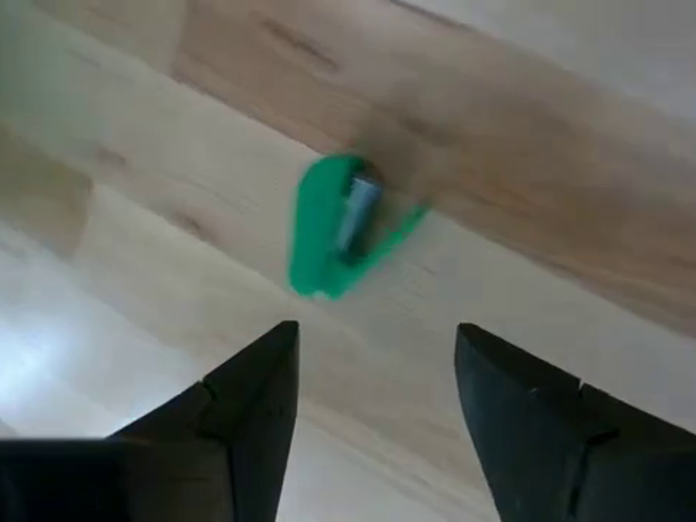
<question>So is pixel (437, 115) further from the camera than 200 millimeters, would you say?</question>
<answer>no</answer>
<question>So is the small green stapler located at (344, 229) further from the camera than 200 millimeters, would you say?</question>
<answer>no</answer>
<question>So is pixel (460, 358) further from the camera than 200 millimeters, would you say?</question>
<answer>no</answer>
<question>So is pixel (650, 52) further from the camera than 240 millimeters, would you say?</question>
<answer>no</answer>
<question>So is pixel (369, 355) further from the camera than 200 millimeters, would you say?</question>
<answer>no</answer>
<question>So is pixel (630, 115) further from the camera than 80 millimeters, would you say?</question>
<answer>yes</answer>
